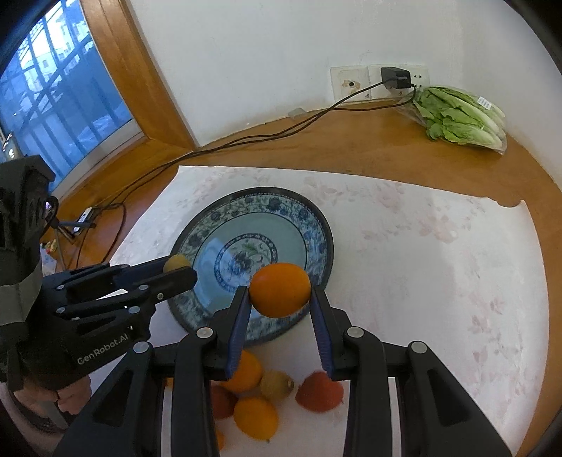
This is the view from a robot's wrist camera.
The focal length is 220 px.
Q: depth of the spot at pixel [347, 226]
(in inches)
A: 8.4 inches
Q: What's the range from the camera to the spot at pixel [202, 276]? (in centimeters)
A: 21.4 centimeters
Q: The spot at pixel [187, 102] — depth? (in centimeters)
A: 36.1 centimeters
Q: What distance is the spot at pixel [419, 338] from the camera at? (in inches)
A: 5.2 inches
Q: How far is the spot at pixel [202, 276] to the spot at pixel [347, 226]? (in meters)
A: 0.159 meters
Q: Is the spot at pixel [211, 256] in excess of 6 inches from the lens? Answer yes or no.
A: yes
